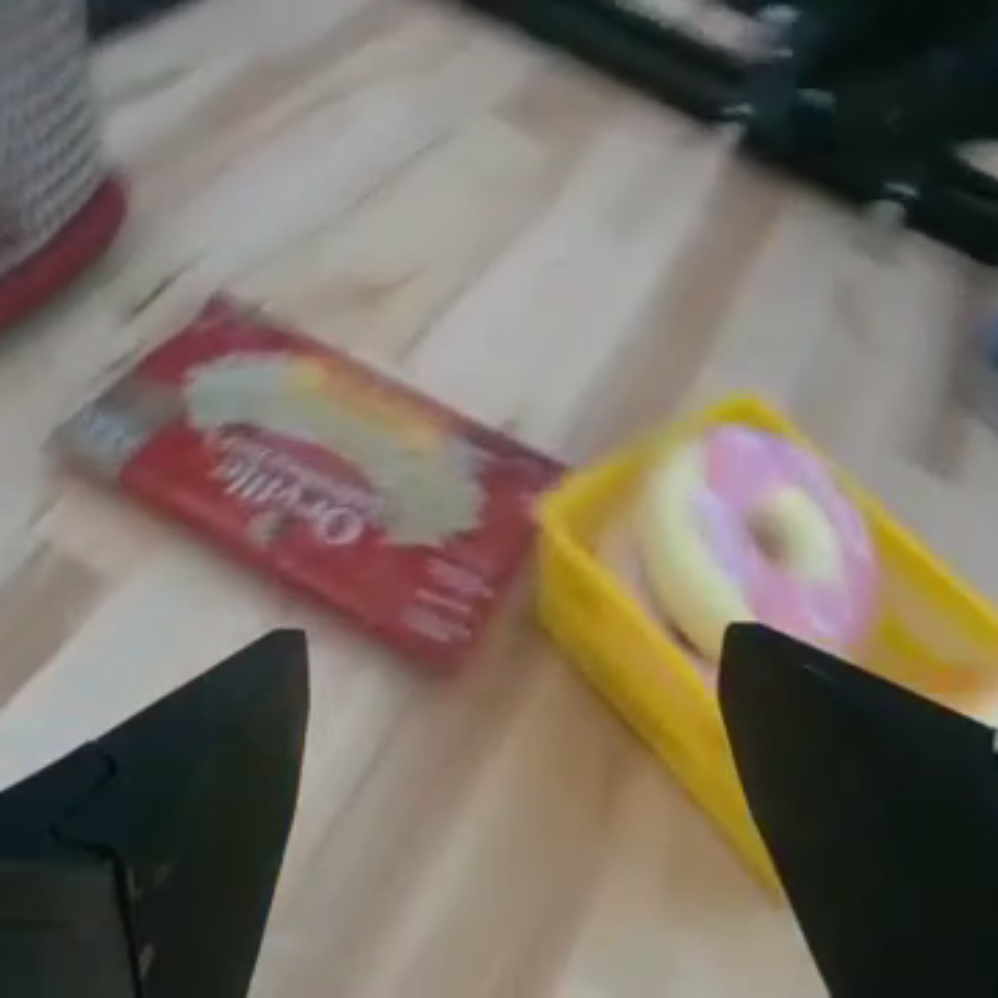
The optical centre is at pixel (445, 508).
Relative to the point where the closed fingertips meet, find the position of the red snack packet along the camera axes x right, y down, z forward. Give the answer in m.
-0.041, -0.026, 0.226
Locate the donut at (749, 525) relative to the gripper fingertips. Express the answer as x, y, z in m on the camera axes x right, y down, z forward.
0.089, -0.013, 0.180
